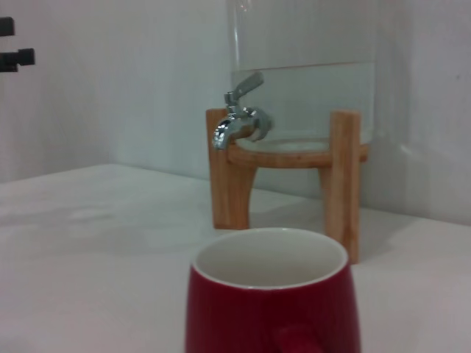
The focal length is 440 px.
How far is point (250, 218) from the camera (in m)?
0.569
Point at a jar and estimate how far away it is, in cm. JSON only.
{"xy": [311, 47], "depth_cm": 41.1}
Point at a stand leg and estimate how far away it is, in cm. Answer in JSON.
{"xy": [341, 178], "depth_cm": 40.0}
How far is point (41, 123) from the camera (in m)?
1.226
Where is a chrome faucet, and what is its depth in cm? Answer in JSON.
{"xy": [251, 123], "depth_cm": 42.4}
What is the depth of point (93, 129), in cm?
103.9
